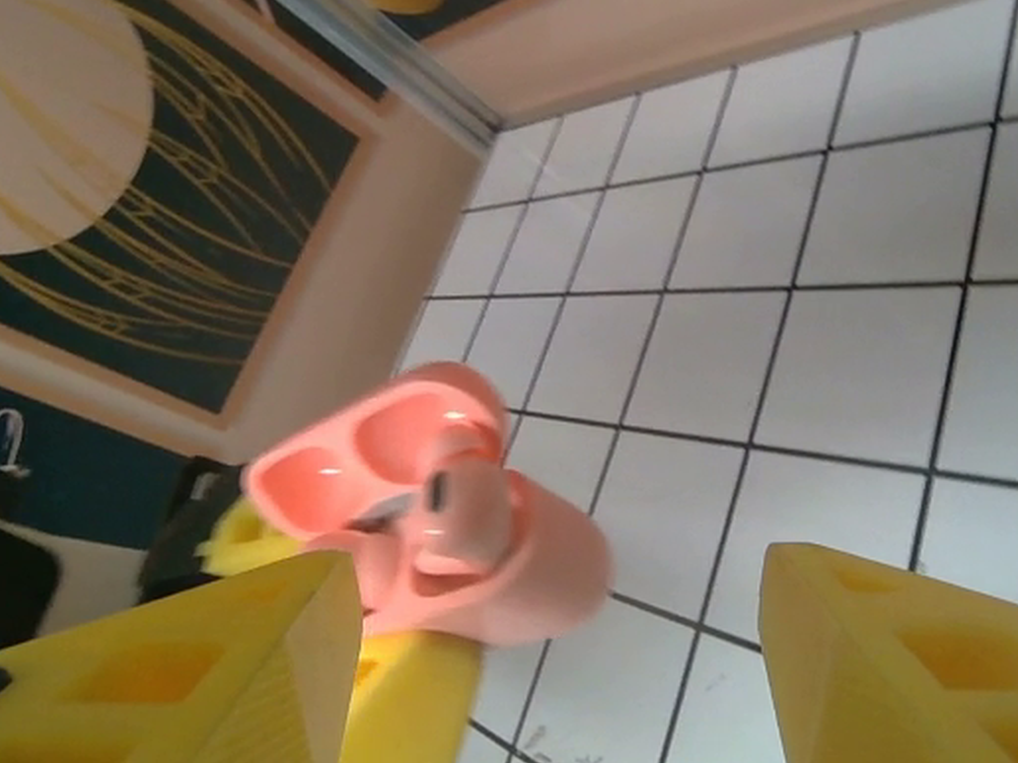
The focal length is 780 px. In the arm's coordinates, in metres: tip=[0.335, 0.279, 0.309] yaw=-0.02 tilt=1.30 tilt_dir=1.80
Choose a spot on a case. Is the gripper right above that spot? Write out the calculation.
Case: pixel (506, 551)
Where the gripper would land: below the picture
Gap right in the picture: about -0.023 m
Gap up in the picture: about 0.017 m
Picture right, in the arm's axes = (cos(yaw), sin(yaw)) = (cos(-0.02), sin(-0.02)) = (1.000, -0.020)
Picture up, in the arm's axes = (-sin(yaw), cos(yaw)) = (0.020, 1.000)
Move = gap right * picture right + gap up * picture up = -0.023 * (1.000, -0.020) + 0.017 * (0.020, 1.000) = (-0.023, 0.017) m
Target = tip + move = (0.335, 0.279) + (-0.023, 0.017) = (0.312, 0.296) m
Distance to move = sqrt((-0.023)^2 + 0.017^2) = 0.029 m
Lined up (within 0.02 m)? 0.029 >= 0.02, so no
